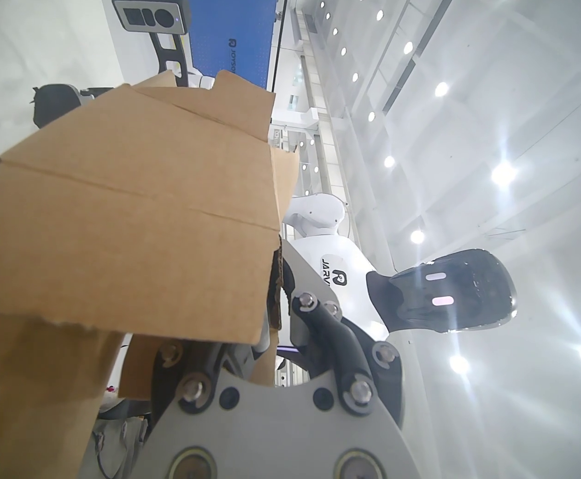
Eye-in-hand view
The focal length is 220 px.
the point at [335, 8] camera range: 5.8 m
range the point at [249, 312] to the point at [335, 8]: 8.6 m
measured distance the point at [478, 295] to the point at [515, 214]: 4.2 m
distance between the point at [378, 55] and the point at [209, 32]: 4.3 m
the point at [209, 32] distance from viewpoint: 2.3 m
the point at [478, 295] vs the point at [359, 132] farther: the point at [359, 132]
